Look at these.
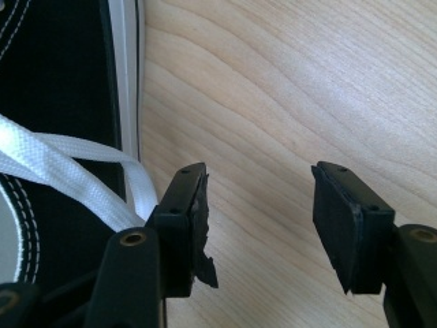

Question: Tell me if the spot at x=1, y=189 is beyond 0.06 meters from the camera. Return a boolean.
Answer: true

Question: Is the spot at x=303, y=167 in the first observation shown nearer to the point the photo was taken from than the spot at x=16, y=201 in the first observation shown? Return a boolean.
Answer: false

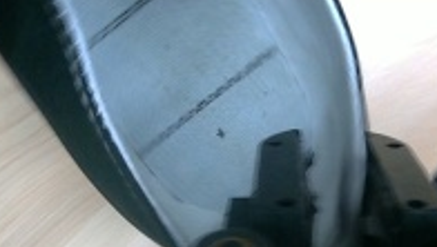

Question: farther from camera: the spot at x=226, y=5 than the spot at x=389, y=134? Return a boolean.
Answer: false

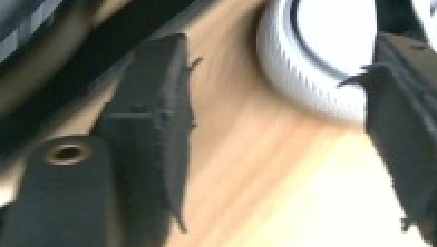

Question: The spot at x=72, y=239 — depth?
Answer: It's 0.060 meters away.

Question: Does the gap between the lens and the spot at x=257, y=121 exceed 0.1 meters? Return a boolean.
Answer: true

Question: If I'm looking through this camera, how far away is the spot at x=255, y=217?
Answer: It's about 0.237 meters away.

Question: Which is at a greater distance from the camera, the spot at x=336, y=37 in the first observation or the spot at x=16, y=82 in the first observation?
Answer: The spot at x=336, y=37 in the first observation, I'd say.

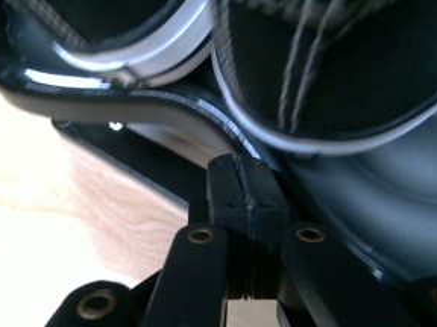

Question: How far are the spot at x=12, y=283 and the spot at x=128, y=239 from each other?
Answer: ~0.077 meters

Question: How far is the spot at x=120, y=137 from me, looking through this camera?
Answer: Maybe 0.238 meters.

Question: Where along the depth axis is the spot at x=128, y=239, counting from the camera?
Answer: Somewhere near 0.216 meters.

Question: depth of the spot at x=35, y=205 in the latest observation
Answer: Its depth is about 0.227 meters.

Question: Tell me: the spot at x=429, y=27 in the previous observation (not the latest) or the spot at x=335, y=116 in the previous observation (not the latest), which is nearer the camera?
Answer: The spot at x=429, y=27 in the previous observation (not the latest) is nearer.

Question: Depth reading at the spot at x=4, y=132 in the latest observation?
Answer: Estimated at 0.253 meters.

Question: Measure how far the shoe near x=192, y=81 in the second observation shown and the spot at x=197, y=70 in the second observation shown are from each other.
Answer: My estimate is 0.004 meters.

